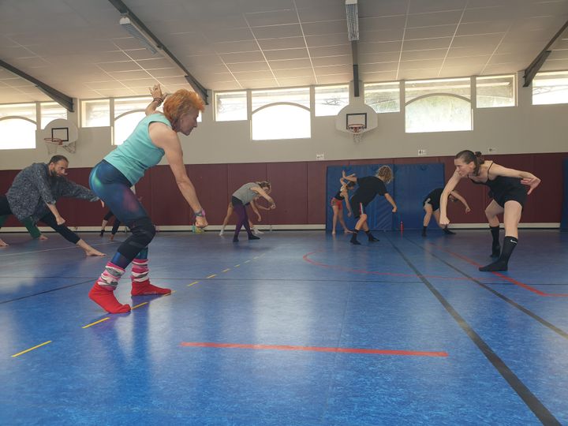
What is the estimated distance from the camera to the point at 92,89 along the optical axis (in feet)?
51.4

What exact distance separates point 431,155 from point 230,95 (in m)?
7.79

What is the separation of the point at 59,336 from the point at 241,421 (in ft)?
5.17

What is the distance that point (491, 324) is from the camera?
261cm

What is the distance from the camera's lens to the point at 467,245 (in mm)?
8250

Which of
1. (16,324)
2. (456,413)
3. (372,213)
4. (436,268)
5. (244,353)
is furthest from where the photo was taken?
(372,213)

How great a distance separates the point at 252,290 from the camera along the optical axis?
384 centimetres

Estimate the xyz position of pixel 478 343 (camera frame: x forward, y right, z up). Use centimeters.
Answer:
(225, 106, -71)

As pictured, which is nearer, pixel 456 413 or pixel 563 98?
pixel 456 413

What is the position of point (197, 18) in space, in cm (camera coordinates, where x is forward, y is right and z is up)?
(1102, -230, 518)

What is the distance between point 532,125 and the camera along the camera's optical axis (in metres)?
14.1

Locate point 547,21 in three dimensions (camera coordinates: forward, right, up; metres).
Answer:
(11.12, 7.09, 5.14)

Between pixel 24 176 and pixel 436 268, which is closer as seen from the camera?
pixel 436 268

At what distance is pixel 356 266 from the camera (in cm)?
534

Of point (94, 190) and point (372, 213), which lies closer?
point (94, 190)

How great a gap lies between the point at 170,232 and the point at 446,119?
430 inches

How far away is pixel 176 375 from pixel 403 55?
13.2 metres

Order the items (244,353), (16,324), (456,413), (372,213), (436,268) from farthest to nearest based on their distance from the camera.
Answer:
(372,213) → (436,268) → (16,324) → (244,353) → (456,413)

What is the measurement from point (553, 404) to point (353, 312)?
152cm

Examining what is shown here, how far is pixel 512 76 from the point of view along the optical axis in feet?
47.4

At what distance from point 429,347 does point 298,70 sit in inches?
512

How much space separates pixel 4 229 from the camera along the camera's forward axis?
666 inches

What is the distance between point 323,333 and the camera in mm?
2490
